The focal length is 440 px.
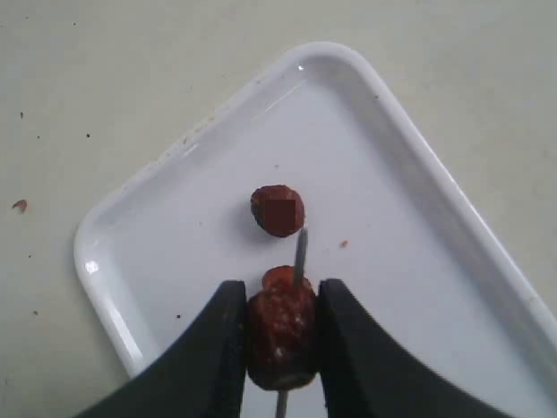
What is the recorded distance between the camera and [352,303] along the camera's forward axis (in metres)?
0.101

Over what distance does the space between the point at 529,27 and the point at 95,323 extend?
0.886 ft

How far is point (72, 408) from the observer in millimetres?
276

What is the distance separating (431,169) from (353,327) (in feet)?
0.399

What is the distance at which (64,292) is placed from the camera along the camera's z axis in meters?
0.273

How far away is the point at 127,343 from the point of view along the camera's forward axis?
25.1cm

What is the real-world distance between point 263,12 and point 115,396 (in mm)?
198

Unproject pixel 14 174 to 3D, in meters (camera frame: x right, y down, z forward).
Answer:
(-0.167, -0.022, 0.281)

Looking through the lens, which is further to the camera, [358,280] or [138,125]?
[138,125]

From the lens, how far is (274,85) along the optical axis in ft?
0.701

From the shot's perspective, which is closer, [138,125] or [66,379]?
[138,125]

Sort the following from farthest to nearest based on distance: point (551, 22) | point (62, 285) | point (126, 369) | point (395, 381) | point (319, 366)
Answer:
point (62, 285), point (126, 369), point (551, 22), point (319, 366), point (395, 381)

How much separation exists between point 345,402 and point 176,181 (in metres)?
0.176

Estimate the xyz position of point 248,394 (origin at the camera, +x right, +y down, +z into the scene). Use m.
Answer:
(-0.015, 0.095, 0.233)

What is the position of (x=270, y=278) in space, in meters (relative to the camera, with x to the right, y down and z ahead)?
(-0.004, 0.032, 0.207)

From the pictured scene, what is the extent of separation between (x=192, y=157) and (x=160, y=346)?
107 mm

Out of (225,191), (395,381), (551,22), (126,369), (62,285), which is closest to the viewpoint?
(395,381)

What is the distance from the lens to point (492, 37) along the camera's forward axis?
0.187 metres

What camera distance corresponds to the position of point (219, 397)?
0.078m

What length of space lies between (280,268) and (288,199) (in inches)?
1.35

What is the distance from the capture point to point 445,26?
0.632ft

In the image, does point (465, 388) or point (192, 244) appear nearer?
point (465, 388)

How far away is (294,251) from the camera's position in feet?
0.723
